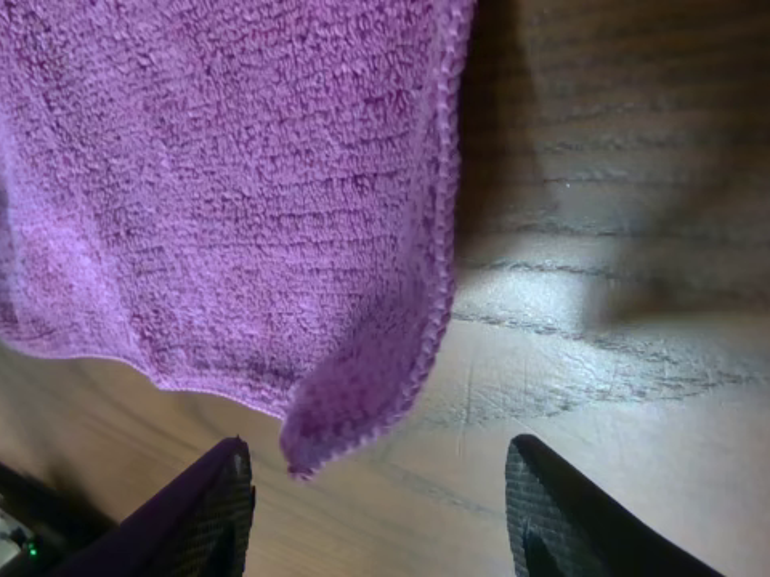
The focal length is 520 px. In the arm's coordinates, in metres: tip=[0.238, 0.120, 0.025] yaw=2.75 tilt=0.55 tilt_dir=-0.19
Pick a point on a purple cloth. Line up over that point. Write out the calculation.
Purple cloth: pixel (182, 157)
Where the gripper would land: (418, 414)
Offset right in the image: about -0.085 m
Offset up in the image: about 0.036 m
Image right, in the arm's axes = (cos(yaw), sin(yaw)) = (cos(2.75), sin(2.75)) = (-0.924, 0.382)
Image up, in the arm's axes = (-sin(yaw), cos(yaw)) = (-0.382, -0.924)
Move = offset right * image right + offset up * image up = -0.085 * (-0.924, 0.382) + 0.036 * (-0.382, -0.924) = (0.065, -0.066) m
New position = tip + move = (0.238, 0.120) + (0.065, -0.066) = (0.303, 0.054) m
Distance to move = sqrt(0.065^2 + (-0.066)^2) = 0.093 m
Lined up to begin with (within 0.02 m)? 0.093 >= 0.02, so no
